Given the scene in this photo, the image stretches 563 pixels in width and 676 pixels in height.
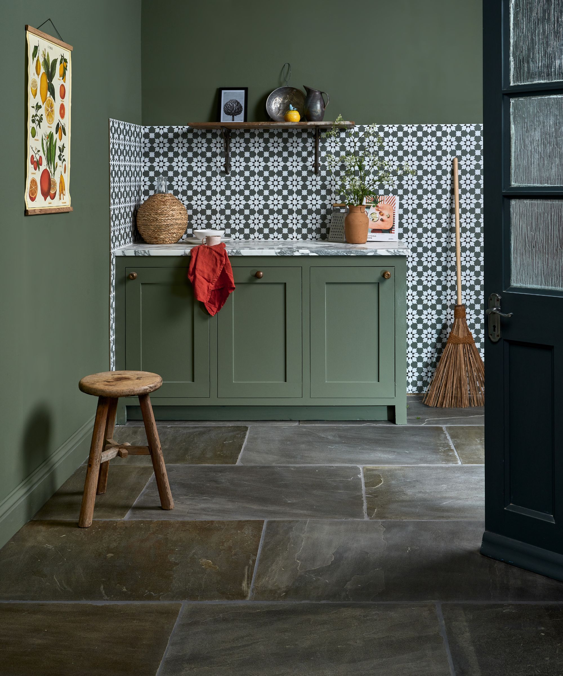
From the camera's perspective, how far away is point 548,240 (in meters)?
2.52

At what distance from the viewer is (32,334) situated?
10.2 ft

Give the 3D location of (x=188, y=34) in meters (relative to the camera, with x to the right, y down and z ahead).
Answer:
(-0.60, -1.96, 4.92)

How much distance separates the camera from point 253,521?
3.04 meters

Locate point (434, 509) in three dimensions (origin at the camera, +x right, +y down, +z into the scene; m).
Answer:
(0.63, 0.71, 3.15)

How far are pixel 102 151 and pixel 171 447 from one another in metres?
1.64

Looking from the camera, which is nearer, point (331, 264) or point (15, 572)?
point (15, 572)

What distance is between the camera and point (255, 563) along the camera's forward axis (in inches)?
106

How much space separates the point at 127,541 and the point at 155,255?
1.95m

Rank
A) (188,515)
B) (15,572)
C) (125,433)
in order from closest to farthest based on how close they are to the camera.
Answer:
1. (15,572)
2. (188,515)
3. (125,433)

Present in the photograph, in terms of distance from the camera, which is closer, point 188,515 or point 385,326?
point 188,515

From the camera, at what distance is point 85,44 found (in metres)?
3.77

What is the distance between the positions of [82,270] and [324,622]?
2.22m

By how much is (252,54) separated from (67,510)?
3.17 metres

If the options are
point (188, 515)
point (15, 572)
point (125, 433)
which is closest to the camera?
point (15, 572)

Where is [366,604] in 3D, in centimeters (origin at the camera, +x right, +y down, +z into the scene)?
(27, 84, 239)

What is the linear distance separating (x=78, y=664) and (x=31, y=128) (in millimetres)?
2024

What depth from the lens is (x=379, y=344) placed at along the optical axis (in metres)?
4.38

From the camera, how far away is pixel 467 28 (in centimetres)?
489

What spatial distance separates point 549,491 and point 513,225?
910 millimetres

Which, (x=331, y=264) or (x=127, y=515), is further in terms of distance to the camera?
(x=331, y=264)

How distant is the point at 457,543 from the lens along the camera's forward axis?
2.83 meters

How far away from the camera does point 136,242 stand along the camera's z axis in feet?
16.1
